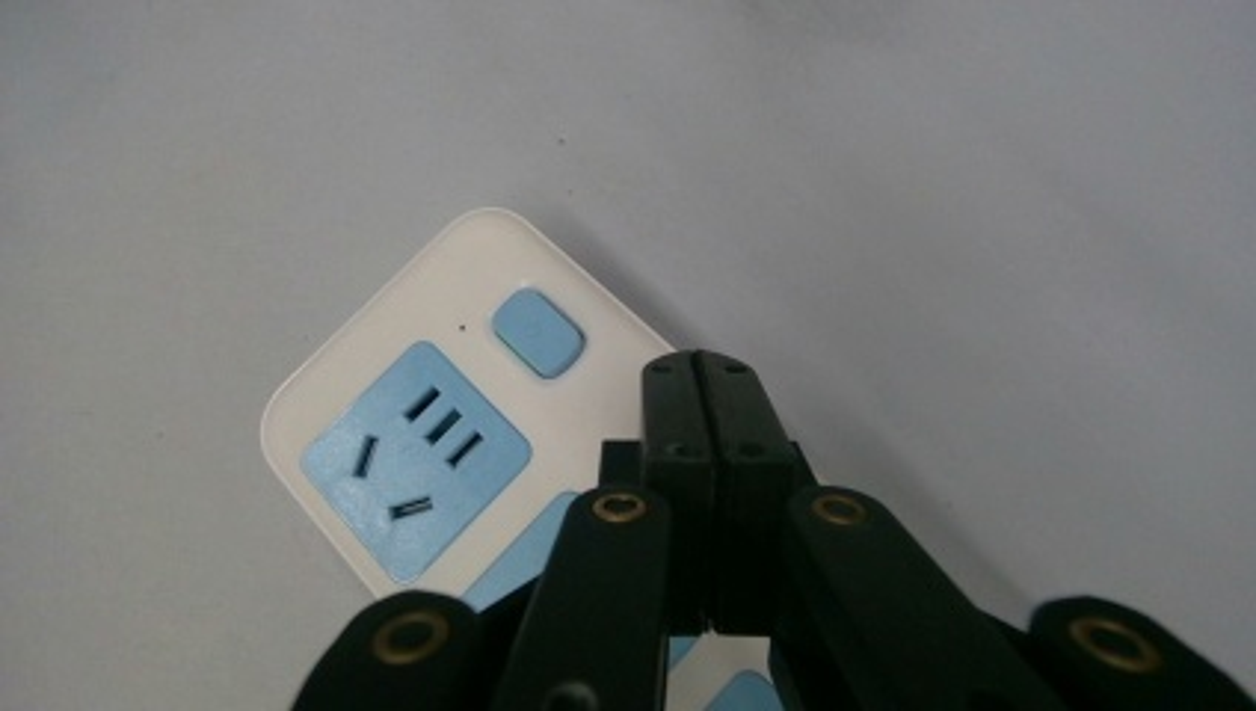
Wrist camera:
the small blue switch button near (537, 333) width across (millimetres): 12
the small blue switch button near (537, 333) overall length (millimetres): 18
